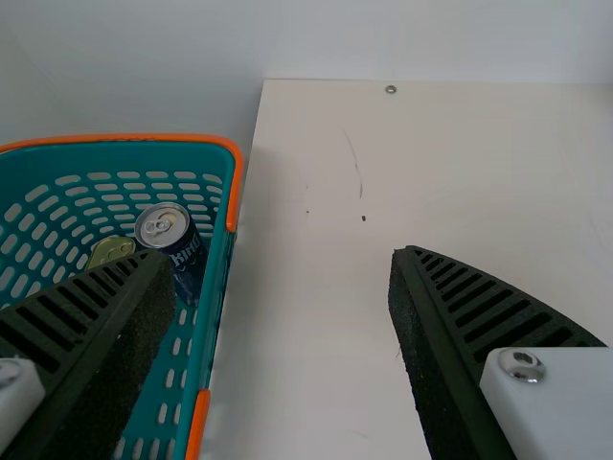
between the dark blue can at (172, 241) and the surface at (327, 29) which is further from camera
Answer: surface at (327, 29)
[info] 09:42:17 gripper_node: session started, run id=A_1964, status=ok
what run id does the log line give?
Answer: A_1964
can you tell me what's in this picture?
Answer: a gripper's two dark ribbed fingers are held over a white surface, with a teal and orange basket holding a couple of cans on the left.
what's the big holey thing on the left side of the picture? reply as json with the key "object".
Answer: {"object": "plastic basket"}
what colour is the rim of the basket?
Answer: the rim of the basket is orange.
